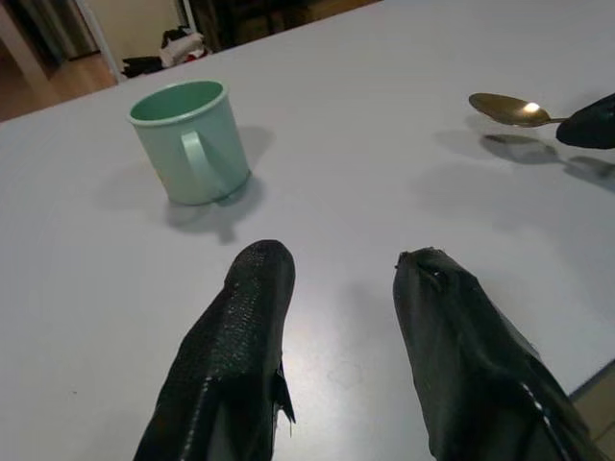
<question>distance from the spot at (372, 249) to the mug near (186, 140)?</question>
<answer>15.1 centimetres</answer>
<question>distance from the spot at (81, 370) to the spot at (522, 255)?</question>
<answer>27.3 centimetres</answer>
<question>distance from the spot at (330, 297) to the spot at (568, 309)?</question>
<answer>12.9 centimetres</answer>
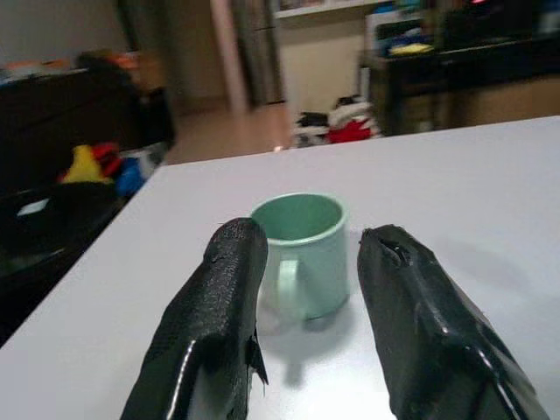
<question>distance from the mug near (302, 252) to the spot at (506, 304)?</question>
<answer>17.1 centimetres</answer>
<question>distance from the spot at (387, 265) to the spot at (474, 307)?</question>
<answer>2.0 centimetres</answer>
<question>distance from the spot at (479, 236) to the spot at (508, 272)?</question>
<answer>5.9 centimetres</answer>
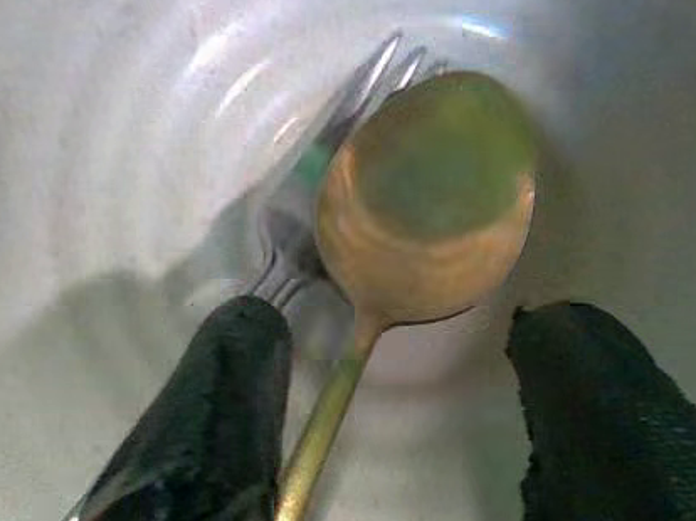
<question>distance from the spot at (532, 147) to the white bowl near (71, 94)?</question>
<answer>8.5 centimetres</answer>
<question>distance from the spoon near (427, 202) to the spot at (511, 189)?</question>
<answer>1.5 centimetres</answer>
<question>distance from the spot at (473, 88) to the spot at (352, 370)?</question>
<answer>5.4 centimetres</answer>
